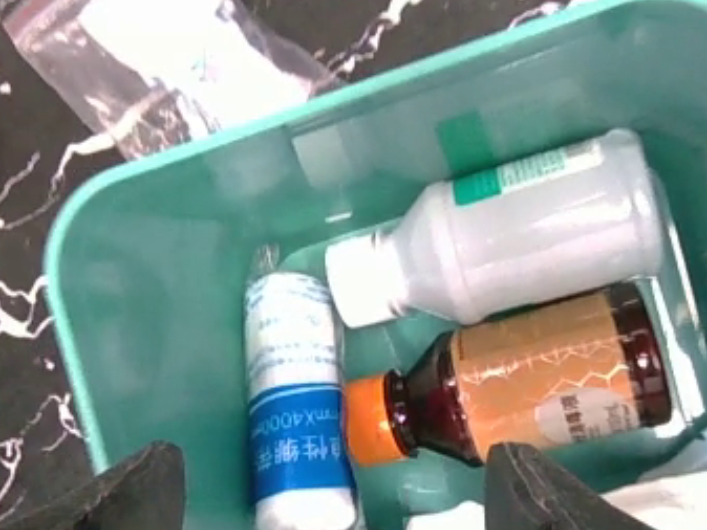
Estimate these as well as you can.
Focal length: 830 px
[INFO] max dimension of the white bottle at [559, 223]: 98mm.
[INFO] camera range to the white bottle at [559, 223]: 235mm.
[INFO] the white bottle at [559, 223] width across: 40mm.
